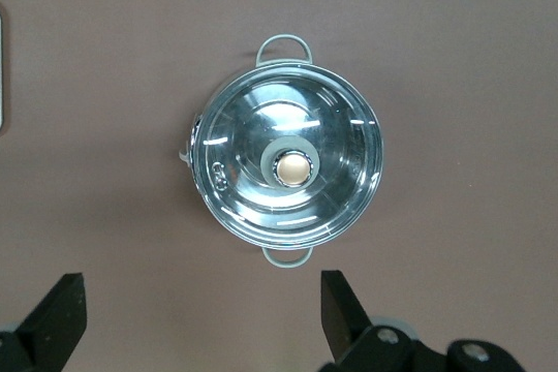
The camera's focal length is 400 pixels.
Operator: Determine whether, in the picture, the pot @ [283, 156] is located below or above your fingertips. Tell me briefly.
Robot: The pot @ [283, 156] appears above the fingertips in the picture.
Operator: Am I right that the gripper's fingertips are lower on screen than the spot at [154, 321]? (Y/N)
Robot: N.
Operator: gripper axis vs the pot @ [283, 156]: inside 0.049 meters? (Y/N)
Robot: N
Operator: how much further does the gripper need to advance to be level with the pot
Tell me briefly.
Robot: Looks like 0.295 meters.
